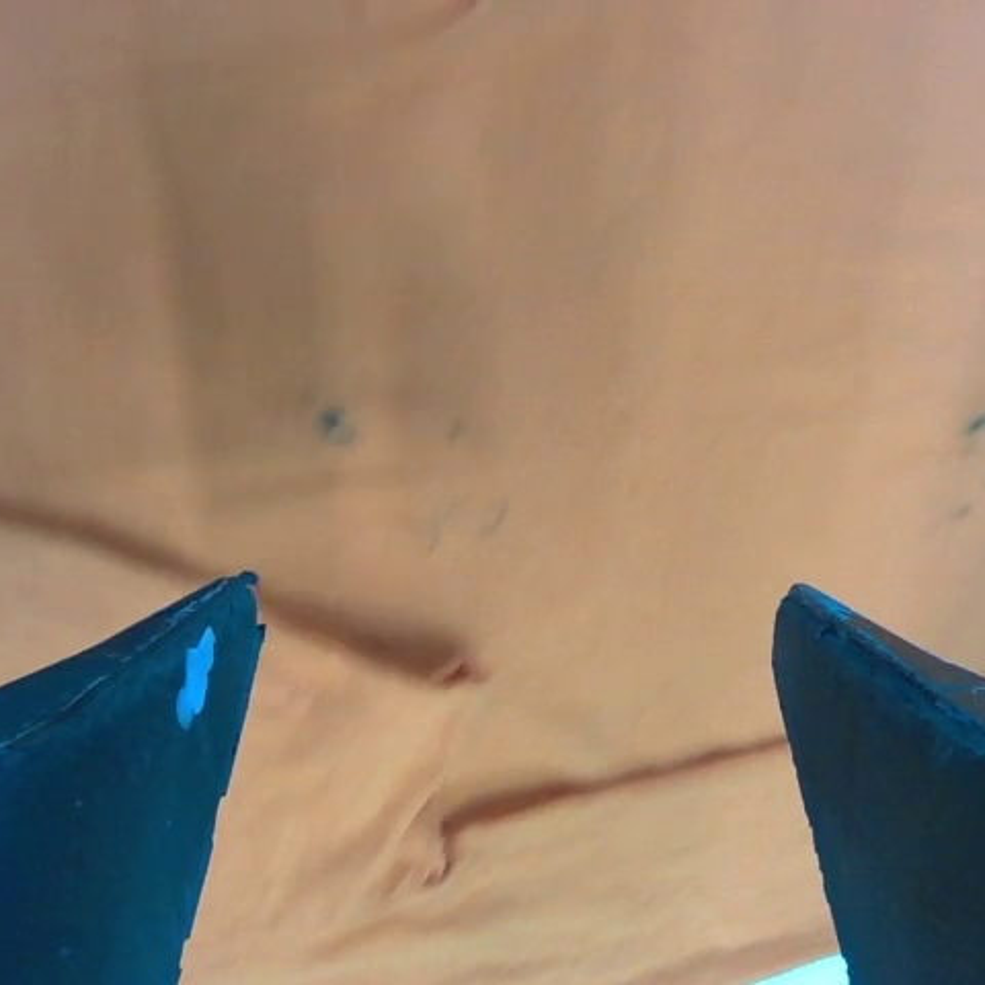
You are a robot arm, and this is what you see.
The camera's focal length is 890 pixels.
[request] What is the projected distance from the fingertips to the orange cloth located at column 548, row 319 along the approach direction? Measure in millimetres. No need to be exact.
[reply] ~72 mm
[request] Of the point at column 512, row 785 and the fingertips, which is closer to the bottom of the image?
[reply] the point at column 512, row 785
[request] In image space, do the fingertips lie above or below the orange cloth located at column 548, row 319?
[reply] below
